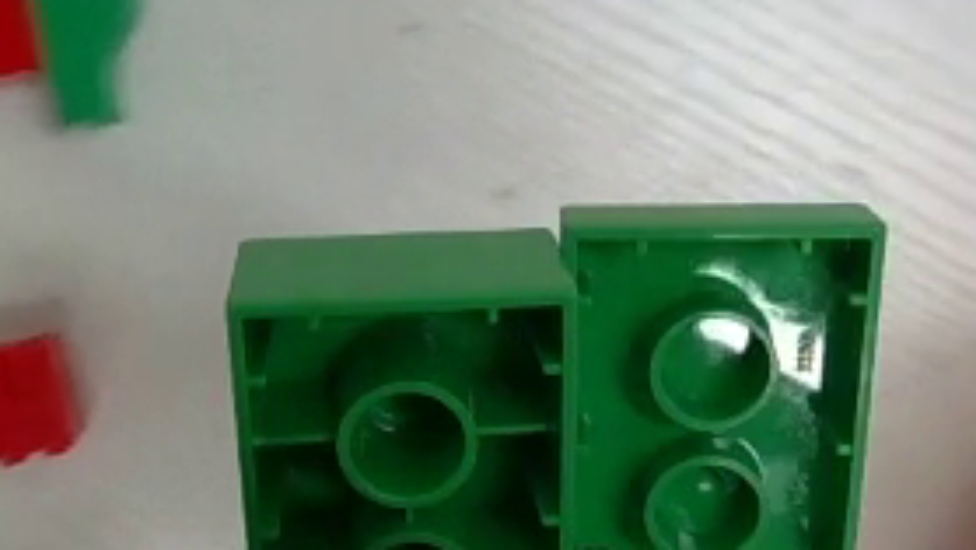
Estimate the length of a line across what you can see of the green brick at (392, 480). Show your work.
True size ≈ 3.1 cm
Edge pixels: (247, 487), (561, 472)
Size in the image = √((561 - 247)² + (487 - 472)²) = 314 px
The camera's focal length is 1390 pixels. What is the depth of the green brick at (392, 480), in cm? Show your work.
Distance = focal length × true size / size in the image = 1390 × 3.1 / 314 = 13.7 cm
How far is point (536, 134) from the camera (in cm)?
26.0
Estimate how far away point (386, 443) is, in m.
0.138
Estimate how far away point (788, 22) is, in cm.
26.1
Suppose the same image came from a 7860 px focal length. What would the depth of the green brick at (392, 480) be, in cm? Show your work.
Distance = focal length × true size / size in the image = 7860 × 3.1 / 314 = 77.6 cm
